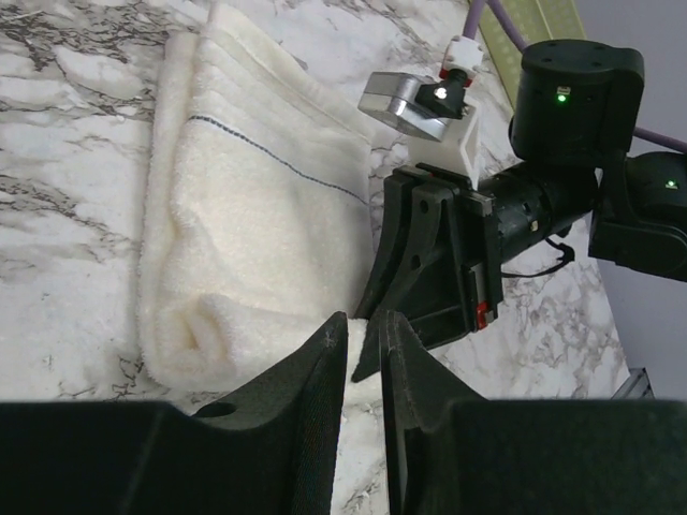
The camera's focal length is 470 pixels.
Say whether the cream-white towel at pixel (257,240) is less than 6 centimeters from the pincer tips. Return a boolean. False
